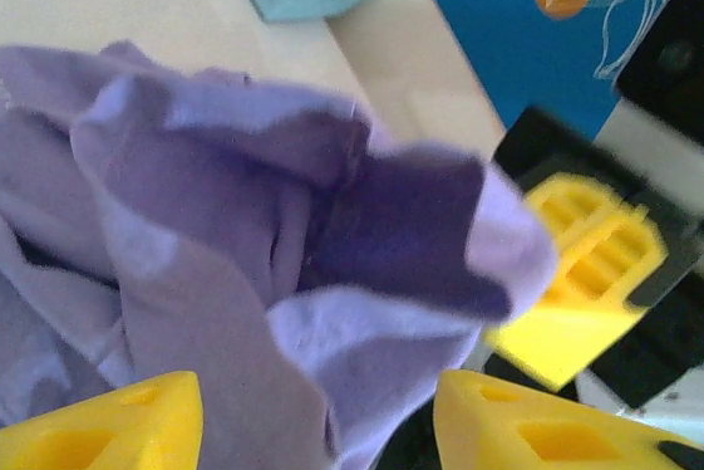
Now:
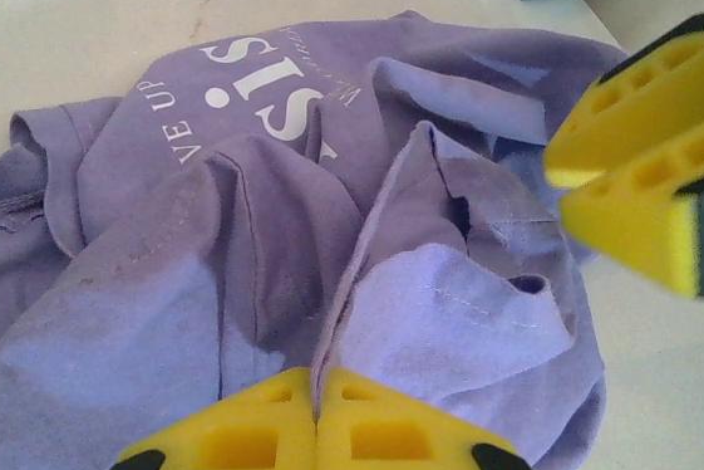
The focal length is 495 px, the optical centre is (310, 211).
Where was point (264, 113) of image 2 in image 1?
out of view
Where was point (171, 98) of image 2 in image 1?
out of view
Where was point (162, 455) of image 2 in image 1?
on the gripper
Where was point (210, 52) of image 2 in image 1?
out of view
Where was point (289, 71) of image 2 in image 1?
out of view
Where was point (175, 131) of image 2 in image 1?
out of view
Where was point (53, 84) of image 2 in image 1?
out of view
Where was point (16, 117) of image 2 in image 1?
out of view
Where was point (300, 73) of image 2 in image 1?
out of view
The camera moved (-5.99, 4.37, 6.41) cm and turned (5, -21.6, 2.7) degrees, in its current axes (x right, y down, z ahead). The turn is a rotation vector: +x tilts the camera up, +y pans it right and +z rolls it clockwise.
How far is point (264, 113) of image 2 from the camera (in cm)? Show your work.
Match in image 1: out of view, so can't triangulate
Depth by eye ≈ 21.7 cm
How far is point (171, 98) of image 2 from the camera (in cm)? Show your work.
Match in image 1: out of view, so can't triangulate
Depth by eye ≈ 20.9 cm
